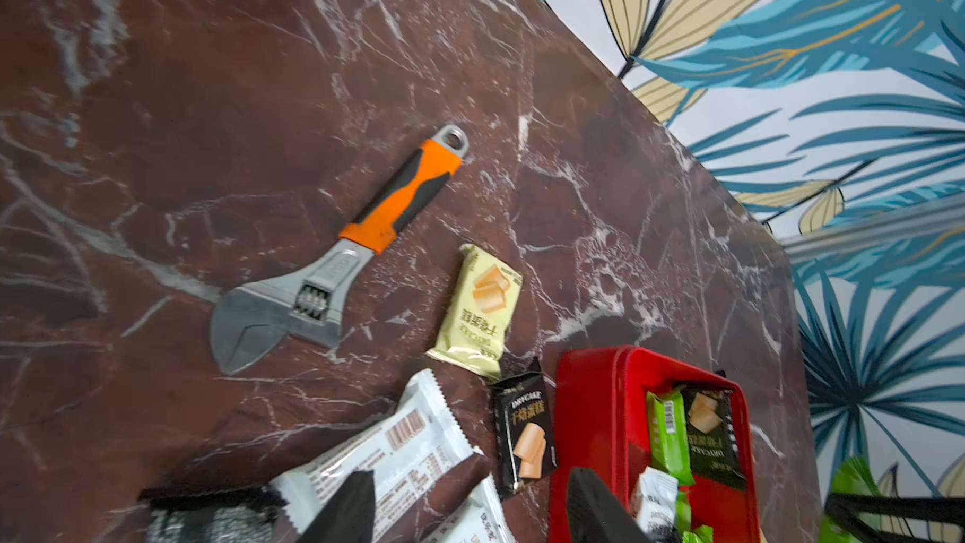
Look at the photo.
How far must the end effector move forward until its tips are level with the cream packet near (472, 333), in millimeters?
~129 millimeters

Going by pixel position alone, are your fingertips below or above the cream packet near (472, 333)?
Below

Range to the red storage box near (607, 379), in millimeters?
~243 millimeters

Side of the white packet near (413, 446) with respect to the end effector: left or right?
Left

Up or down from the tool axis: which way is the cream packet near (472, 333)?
Down

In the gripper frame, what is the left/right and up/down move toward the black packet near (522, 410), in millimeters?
35 millimeters to the right / 90 millimeters down

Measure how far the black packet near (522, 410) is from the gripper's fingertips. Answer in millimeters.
~148 millimeters

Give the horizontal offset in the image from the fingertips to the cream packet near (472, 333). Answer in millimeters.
2 millimeters to the right

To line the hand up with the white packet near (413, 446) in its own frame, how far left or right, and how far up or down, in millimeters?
31 millimeters to the left / 73 millimeters down

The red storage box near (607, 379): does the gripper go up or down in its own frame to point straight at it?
Down

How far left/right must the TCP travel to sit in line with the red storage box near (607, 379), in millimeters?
94 millimeters to the right

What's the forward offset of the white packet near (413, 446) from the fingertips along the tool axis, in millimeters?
~72 millimeters

